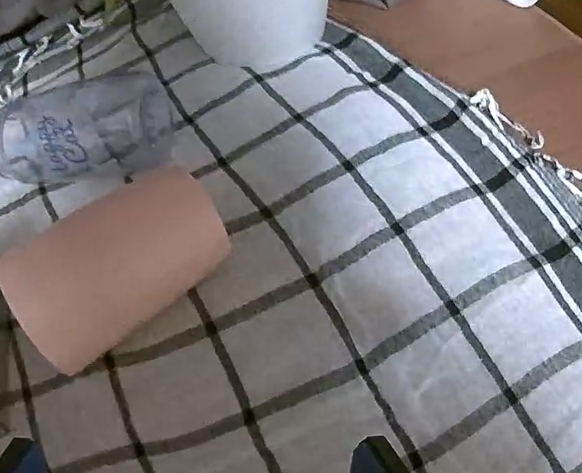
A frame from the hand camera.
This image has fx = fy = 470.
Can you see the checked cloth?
yep
